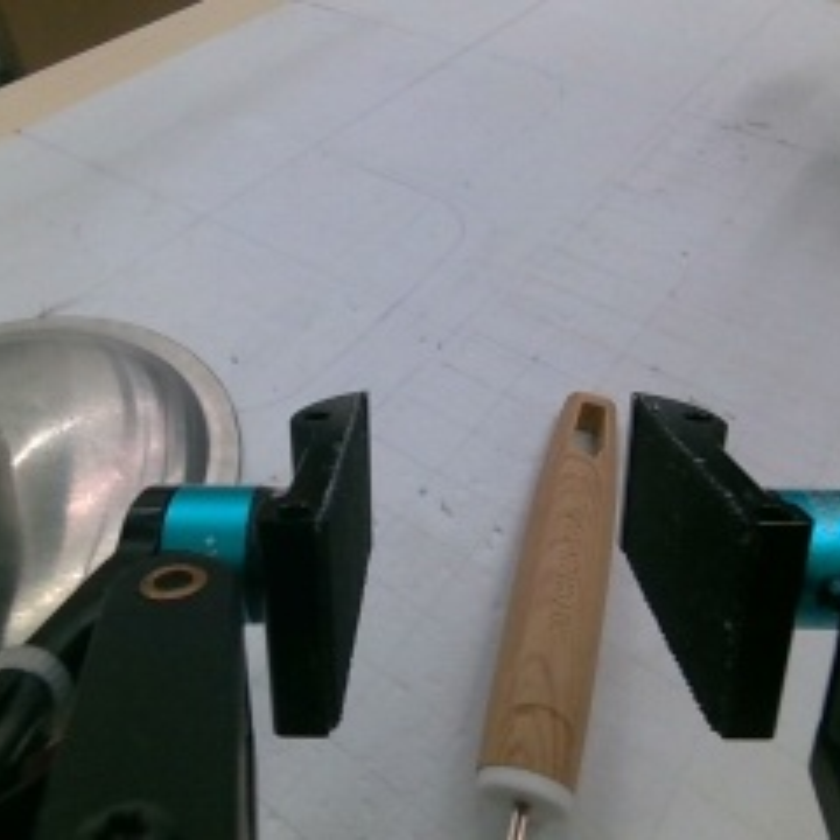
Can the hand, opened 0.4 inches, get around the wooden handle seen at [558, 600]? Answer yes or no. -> No.
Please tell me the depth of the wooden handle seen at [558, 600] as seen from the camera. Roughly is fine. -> 0.18 metres.
